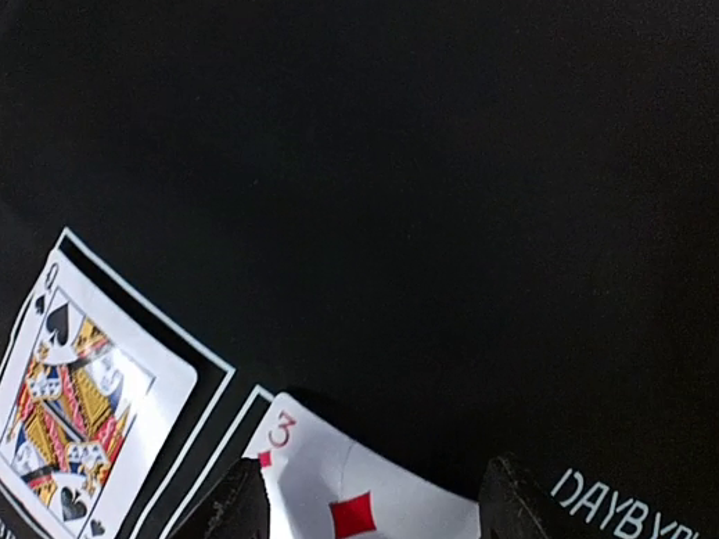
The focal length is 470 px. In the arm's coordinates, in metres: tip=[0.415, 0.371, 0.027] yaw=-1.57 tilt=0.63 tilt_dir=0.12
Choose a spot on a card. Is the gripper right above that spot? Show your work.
Card: pixel (90, 392)
Where the gripper would land: (378, 464)
Gap right in the picture ~ -0.081 m
Gap up in the picture ~ 0.014 m
Picture right, in the arm's axes = (cos(yaw), sin(yaw)) = (cos(-1.57), sin(-1.57)) = (0.001, -1.000)
Picture up, in the arm's axes = (-sin(yaw), cos(yaw)) = (1.000, 0.001)
Move = gap right * picture right + gap up * picture up = -0.081 * (0.001, -1.000) + 0.014 * (1.000, 0.001) = (0.014, 0.081) m
New position = tip + move = (0.415, 0.371) + (0.014, 0.081) = (0.429, 0.452) m
Length of the move = sqrt(0.014**2 + 0.081**2) = 0.082 m
Lined up (within 0.02 m)? 0.082 >= 0.02, so no
